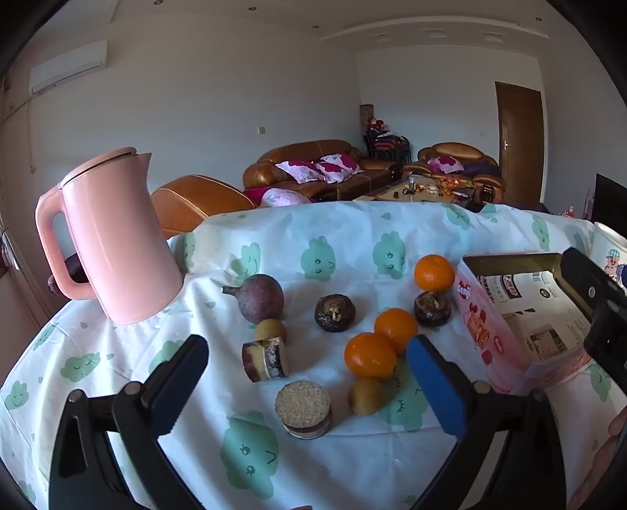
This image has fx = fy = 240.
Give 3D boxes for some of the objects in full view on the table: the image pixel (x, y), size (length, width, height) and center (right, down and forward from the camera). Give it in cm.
sugarcane piece: [266, 359], [3.2, 2.5, 2.9], [-3.5, 8.2, 16.7] cm
dark dried mushroom: [334, 313], [3.7, 3.0, 2.2], [2.0, 5.5, 21.6] cm

